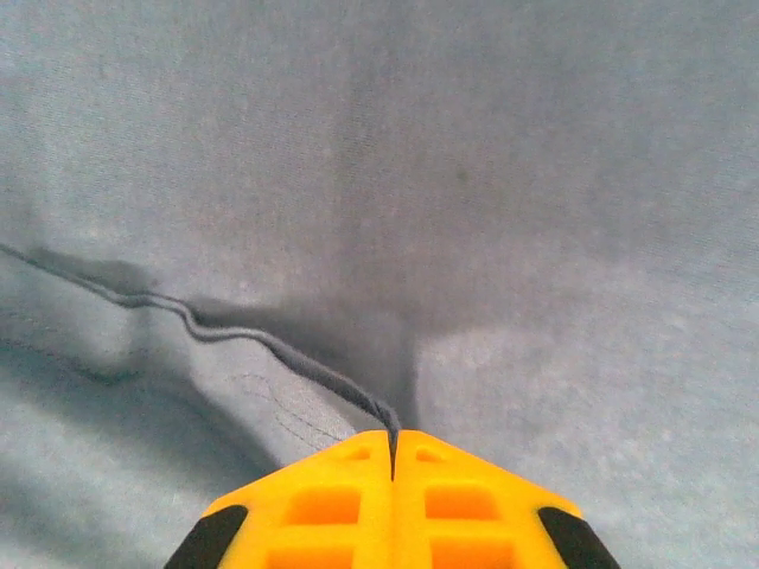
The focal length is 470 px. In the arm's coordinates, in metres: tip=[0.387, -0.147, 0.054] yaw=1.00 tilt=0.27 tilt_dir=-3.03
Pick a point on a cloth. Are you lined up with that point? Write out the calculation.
Cloth: at (486, 206)
Where the gripper would land: (413, 384)
Gap right in the image ≈ 0.018 m
Gap up in the image ≈ 0.048 m
Image right, in the arm's axes = (cos(yaw), sin(yaw)) = (cos(1.00), sin(1.00)) = (0.540, 0.841)
Image up, in the arm's axes = (-sin(yaw), cos(yaw)) = (-0.841, 0.540)
Move = gap right * image right + gap up * image up = 0.018 * (0.540, 0.841) + 0.048 * (-0.841, 0.540) = (-0.031, 0.041) m
Goal = tip + move = (0.387, -0.147) + (-0.031, 0.041) = (0.356, -0.106) m
Distance to move = sqrt((-0.031)^2 + 0.041^2) = 0.051 m
Lined up (within 0.02 m)? 0.051 >= 0.02, so no
